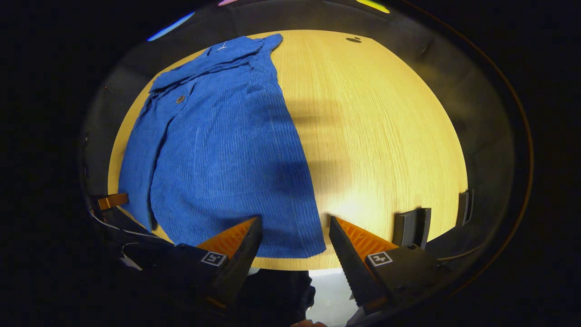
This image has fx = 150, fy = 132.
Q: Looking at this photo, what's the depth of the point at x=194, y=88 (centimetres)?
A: 19.7 centimetres from the camera.
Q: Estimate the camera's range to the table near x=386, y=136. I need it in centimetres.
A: Roughly 15.7 centimetres.
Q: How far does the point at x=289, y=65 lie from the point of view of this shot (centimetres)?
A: 20.8 centimetres, roughly.
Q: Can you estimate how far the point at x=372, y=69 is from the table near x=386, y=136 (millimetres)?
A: Straight line: 193 millimetres.
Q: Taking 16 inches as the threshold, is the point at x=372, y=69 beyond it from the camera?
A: no
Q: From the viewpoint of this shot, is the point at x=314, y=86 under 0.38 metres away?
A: yes
